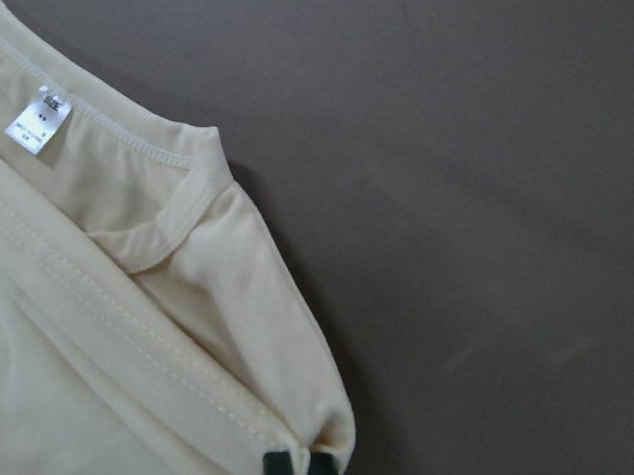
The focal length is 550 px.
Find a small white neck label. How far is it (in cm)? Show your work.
Pixel: (48, 109)
Edge pixels: (19, 144), (58, 96)
Apparent size = √((58 − 19)² + (144 − 96)²) = 62 px
Real size ≈ 2.7 cm
Distance from the camera = focal length × real size ÷ apparent size = 550 × 2.7 ÷ 62 = 24.0 cm
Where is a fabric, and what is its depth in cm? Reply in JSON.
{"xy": [85, 307], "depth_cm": 19.6}
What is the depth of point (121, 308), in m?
0.191
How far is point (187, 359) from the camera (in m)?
0.180
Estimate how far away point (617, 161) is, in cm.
17.0
